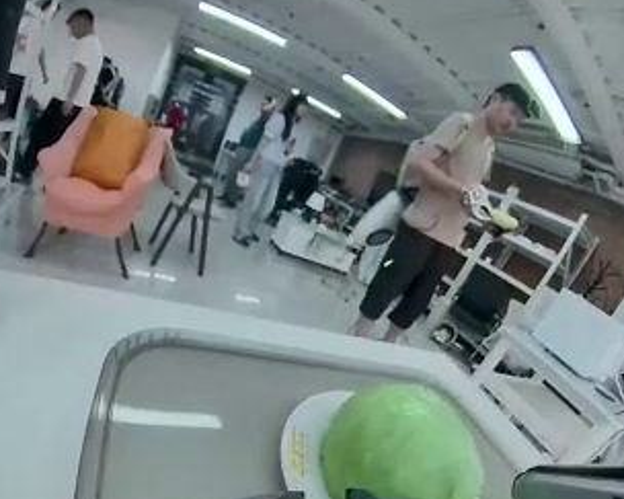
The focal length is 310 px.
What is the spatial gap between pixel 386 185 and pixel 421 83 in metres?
1.760

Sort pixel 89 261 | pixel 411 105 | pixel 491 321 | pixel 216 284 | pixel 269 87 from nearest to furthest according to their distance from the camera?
pixel 89 261
pixel 216 284
pixel 491 321
pixel 411 105
pixel 269 87

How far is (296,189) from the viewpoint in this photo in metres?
5.079

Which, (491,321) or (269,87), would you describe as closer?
(491,321)

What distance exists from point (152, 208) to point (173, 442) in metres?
3.476

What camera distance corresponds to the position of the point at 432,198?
1.651 meters

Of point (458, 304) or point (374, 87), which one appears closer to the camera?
point (458, 304)

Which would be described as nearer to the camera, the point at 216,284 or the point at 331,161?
the point at 216,284

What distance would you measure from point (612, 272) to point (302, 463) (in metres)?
4.011

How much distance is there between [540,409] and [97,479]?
151.2 cm

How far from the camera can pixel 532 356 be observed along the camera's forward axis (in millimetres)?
981

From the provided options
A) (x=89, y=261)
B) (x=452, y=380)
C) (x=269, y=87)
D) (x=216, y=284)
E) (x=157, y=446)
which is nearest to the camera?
(x=157, y=446)

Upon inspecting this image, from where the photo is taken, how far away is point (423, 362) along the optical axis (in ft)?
1.298

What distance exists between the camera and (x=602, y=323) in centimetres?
88.6

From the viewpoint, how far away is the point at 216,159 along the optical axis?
6.017 meters

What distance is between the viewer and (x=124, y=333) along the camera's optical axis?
0.673 feet

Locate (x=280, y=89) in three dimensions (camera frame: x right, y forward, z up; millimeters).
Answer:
(-605, 5938, 3079)

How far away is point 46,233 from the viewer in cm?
180.3

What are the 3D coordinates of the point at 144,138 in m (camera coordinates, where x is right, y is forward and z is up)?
(-1.053, 1.912, 0.748)

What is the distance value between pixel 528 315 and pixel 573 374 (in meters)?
0.681

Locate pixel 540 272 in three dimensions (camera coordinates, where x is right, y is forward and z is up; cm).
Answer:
(278.7, 331.0, -14.1)

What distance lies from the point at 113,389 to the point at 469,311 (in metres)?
3.621

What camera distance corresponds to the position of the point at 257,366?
0.237 meters
